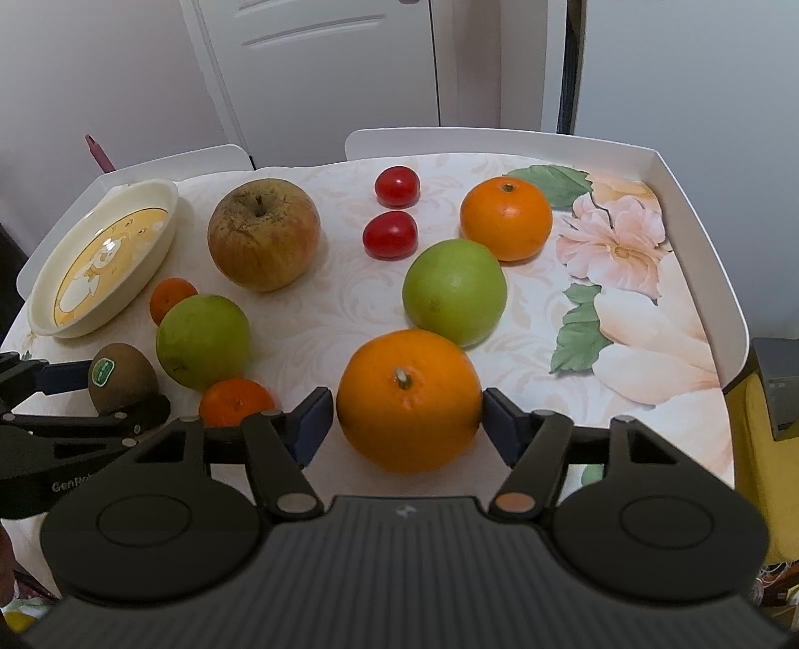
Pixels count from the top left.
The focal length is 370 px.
Operator: narrower than 20 millimetres, the large orange at (409, 397)?
Options: Yes | No
Robot: No
Operator: how far apart the green fruit at (456, 287) and the apple at (264, 230)
Options: 109 millimetres | 56 millimetres
Robot: 109 millimetres
Operator: How far is the green fruit at (456, 287) from me, looking through this camera?
Options: 164 millimetres | 327 millimetres | 651 millimetres | 82 millimetres
Robot: 164 millimetres
Operator: What's the camera's distance to the large orange at (409, 397)?
Options: 118 millimetres | 81 millimetres | 56 millimetres
Robot: 118 millimetres
